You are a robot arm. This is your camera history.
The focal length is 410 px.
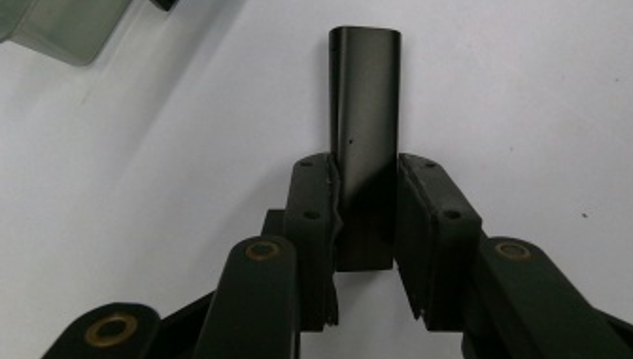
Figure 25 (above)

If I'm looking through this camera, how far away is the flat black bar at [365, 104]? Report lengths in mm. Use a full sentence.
From the viewpoint of this photo, the flat black bar at [365, 104] is 92 millimeters away.
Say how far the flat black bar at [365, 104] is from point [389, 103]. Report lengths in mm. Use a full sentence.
distance from the flat black bar at [365, 104] to point [389, 103] is roughly 6 millimeters
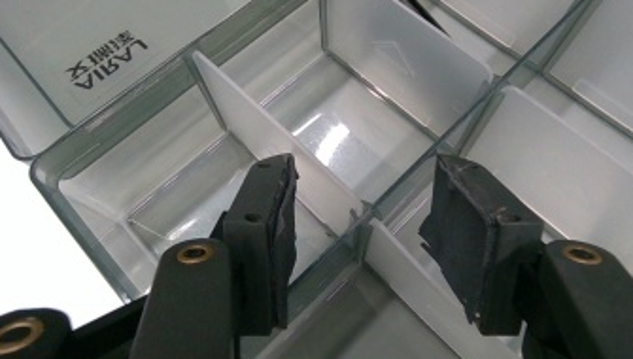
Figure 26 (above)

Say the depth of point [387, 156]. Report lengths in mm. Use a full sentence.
Point [387, 156] lies at roughly 140 millimeters from the camera.
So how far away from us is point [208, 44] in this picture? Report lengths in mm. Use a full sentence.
Point [208, 44] sits 112 millimeters from the camera.
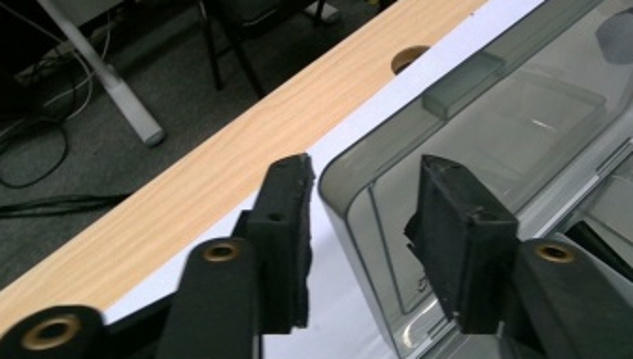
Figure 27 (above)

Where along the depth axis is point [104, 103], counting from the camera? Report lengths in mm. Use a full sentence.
The depth of point [104, 103] is 1544 millimeters.
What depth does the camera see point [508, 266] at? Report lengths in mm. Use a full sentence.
Point [508, 266] is at a depth of 78 millimeters.
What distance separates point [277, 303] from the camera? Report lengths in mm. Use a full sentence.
The distance from the camera to point [277, 303] is 84 millimeters.
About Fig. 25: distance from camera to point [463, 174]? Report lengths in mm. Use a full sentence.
The depth of point [463, 174] is 112 millimeters.
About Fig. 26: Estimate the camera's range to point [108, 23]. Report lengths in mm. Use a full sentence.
Seen from the camera, point [108, 23] lies at a depth of 173 millimeters.
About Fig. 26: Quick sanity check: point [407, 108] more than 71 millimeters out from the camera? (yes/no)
yes
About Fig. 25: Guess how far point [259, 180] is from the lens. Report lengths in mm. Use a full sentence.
The depth at point [259, 180] is 112 millimeters.
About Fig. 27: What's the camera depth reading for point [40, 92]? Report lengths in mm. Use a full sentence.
The distance between the camera and point [40, 92] comes out to 1647 millimeters.
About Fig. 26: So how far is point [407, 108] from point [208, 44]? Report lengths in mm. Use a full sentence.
The actual distance between point [407, 108] and point [208, 44] is close to 69 millimeters.
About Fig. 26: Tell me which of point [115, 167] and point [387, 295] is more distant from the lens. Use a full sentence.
For point [115, 167] versus point [387, 295], the deeper object is point [115, 167].
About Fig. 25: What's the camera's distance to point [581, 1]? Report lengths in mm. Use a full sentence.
Point [581, 1] is at a depth of 110 millimeters.
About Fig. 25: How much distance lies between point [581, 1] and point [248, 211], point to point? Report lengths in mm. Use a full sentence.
The 3D distance between point [581, 1] and point [248, 211] comes to 108 millimeters.
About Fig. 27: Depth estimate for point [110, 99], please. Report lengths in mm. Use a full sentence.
The range from the camera to point [110, 99] is 1547 millimeters.
